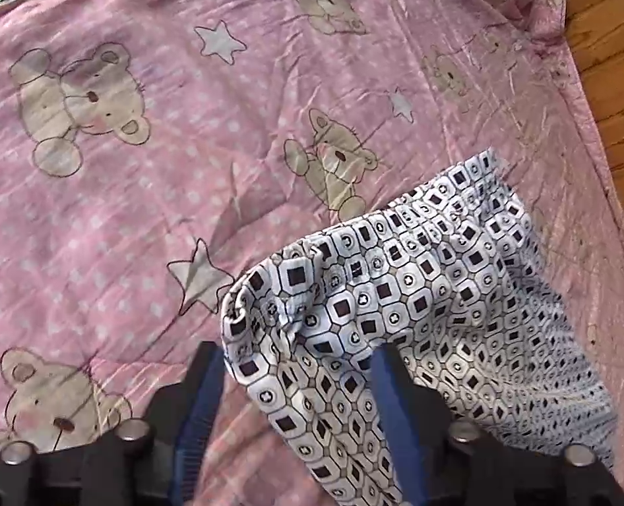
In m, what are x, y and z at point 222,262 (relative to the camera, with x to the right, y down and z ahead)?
(-0.035, 0.004, 0.158)

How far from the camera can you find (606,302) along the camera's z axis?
44.8cm

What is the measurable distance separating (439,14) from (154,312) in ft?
1.209

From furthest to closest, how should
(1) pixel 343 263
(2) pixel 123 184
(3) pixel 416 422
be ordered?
(1) pixel 343 263 → (2) pixel 123 184 → (3) pixel 416 422

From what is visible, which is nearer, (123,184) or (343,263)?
(123,184)

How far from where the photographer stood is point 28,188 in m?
0.118

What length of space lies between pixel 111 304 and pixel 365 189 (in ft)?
0.457

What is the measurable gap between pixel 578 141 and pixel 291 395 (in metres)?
0.609

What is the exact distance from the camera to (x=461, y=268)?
0.206 m

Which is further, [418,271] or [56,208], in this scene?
[418,271]

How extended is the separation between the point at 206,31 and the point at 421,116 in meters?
0.155

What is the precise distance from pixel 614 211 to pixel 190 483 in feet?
2.407

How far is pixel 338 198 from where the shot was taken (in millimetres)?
201

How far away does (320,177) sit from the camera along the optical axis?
0.199 m

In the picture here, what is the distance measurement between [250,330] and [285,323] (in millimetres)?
15

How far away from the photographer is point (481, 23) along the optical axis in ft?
1.318

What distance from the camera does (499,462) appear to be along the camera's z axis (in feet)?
0.208

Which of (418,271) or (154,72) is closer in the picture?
(154,72)

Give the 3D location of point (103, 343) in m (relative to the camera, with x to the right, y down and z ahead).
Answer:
(-0.071, 0.032, 0.125)

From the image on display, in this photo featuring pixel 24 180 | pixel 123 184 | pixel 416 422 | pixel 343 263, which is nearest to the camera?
pixel 416 422

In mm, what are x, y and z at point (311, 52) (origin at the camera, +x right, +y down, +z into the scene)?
(1, -117, 217)

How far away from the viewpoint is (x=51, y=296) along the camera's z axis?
118mm

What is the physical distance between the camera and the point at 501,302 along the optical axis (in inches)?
8.84
